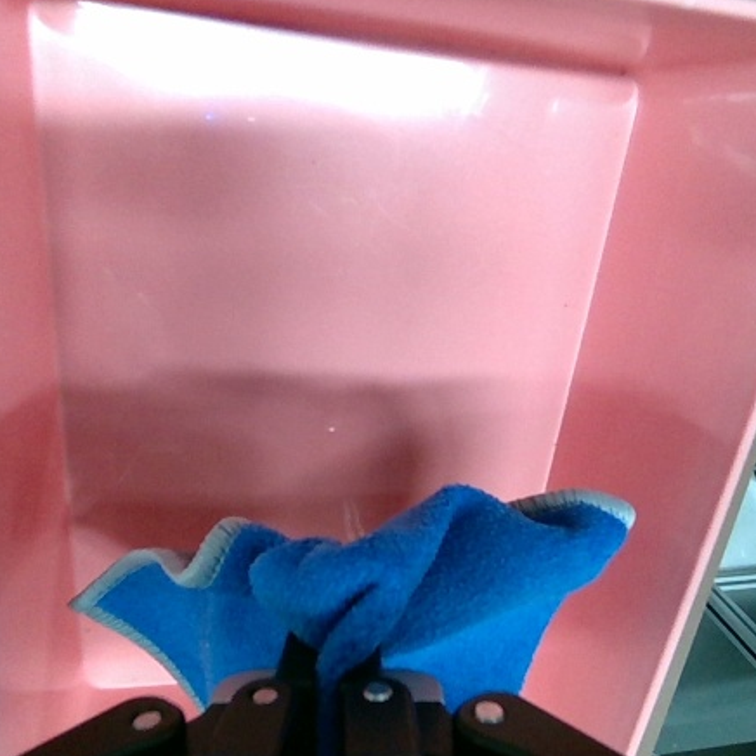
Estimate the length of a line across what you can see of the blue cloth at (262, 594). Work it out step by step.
Actual size ≈ 12.5 cm
Endpoints: (84, 592), (562, 598)
Apparent size = sqrt((562 - 84)^2 + (598 - 592)^2) = 478 px
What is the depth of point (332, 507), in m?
0.311
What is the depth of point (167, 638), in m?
0.170
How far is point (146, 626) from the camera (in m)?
0.172
